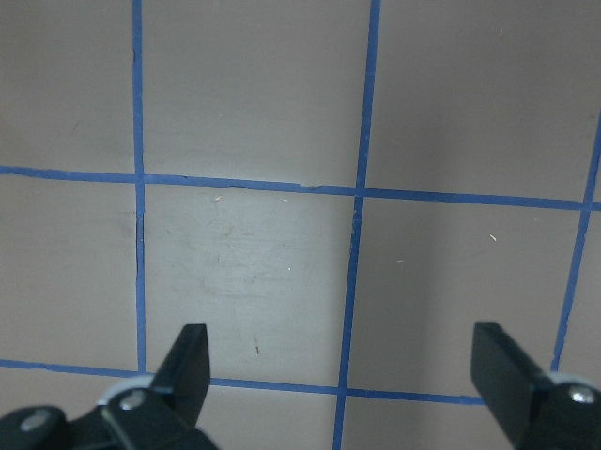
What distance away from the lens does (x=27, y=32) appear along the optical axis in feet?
1.475

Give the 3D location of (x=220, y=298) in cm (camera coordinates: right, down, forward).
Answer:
(-9.5, 8.4, 48.8)

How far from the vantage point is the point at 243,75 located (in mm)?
449

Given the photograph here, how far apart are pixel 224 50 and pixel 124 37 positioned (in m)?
0.105

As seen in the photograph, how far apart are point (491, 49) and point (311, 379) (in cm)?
40.4

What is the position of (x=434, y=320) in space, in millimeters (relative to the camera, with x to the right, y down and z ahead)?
(144, 107, 482)

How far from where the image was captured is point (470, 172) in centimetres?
45.7

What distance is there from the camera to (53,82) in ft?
1.499

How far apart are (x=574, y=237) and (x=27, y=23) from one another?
0.618 meters

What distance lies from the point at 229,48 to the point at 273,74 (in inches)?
2.06

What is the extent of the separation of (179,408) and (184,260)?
391 mm

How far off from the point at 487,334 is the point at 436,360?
38.9 cm

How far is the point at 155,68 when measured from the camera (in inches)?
17.77

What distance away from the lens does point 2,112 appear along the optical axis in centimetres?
46.4

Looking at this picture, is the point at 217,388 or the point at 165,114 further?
the point at 217,388

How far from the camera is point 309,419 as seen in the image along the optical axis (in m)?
0.506

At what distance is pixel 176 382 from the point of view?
10.6 cm

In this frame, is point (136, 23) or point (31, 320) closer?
point (136, 23)

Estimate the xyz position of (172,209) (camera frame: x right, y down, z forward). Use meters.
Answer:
(-0.144, -0.016, 0.474)

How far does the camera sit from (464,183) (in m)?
0.459
